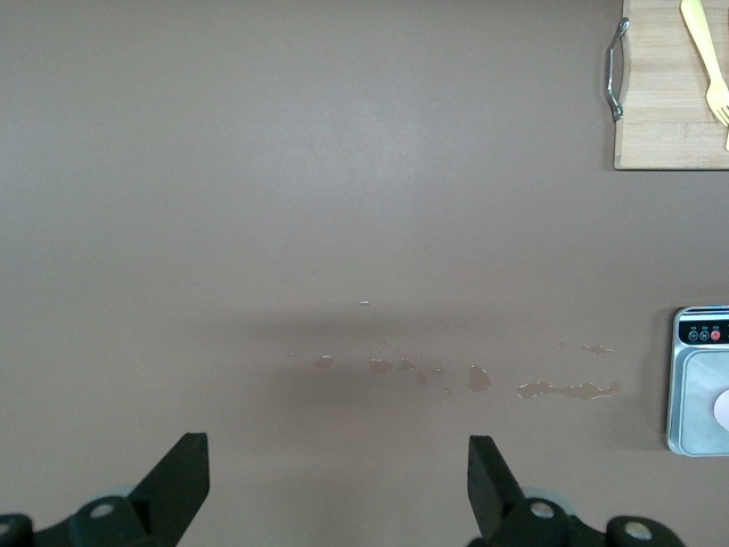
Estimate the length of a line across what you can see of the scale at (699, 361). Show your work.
Physical size ≈ 19.4 cm
Opposite edges: (698, 308), (698, 456)
Size in the image = 456 − 308 = 148 px
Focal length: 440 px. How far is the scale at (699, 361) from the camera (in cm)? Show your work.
Depth = focal length × physical size / size in the image = 440 × 19.4 / 148 = 57.7 cm
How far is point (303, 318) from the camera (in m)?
0.578
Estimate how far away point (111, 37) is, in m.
0.530
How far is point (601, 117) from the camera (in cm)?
54.9
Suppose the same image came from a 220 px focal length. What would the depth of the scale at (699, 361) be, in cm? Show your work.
Depth = focal length × physical size / size in the image = 220 × 19.4 / 148 = 28.8 cm
